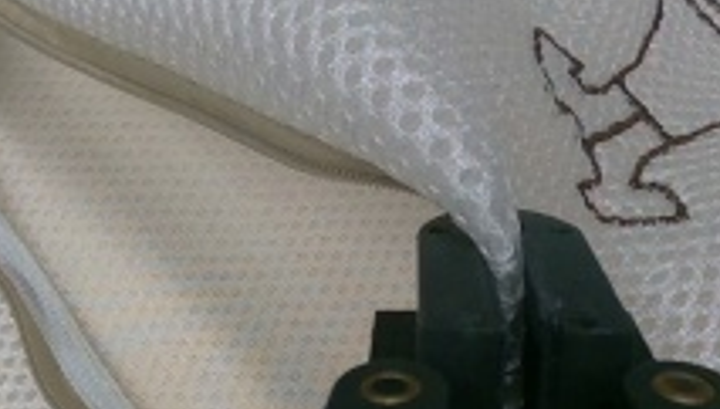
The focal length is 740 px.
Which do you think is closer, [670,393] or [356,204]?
[670,393]

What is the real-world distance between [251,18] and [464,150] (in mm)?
48

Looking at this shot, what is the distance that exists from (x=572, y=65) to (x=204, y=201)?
10.2cm

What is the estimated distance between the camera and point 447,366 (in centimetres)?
8.2

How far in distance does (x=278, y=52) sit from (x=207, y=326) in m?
0.077

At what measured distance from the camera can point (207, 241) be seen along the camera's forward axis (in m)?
0.183

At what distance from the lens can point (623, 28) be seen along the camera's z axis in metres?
0.198

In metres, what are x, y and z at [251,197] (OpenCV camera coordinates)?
(-0.026, -0.002, 0.185)

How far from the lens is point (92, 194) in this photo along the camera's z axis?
19.4cm

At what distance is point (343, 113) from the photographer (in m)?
0.115

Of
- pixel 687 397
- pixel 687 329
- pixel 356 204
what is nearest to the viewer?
pixel 687 397

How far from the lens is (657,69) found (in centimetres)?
19.3

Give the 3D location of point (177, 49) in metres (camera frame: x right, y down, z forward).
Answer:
(-0.035, -0.030, 0.148)

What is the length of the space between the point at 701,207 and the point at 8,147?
6.93 inches

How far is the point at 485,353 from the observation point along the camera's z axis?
81 mm

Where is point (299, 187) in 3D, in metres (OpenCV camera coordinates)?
(-0.014, -0.004, 0.184)

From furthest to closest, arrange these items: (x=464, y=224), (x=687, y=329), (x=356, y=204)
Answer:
(x=356, y=204) → (x=687, y=329) → (x=464, y=224)

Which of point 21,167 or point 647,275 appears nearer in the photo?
point 647,275

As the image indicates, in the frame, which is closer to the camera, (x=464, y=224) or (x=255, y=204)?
(x=464, y=224)

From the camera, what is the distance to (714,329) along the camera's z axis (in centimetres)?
14.6

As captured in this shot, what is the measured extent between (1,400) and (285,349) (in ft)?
0.211

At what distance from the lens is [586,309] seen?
8.1 cm

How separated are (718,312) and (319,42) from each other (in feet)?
0.329
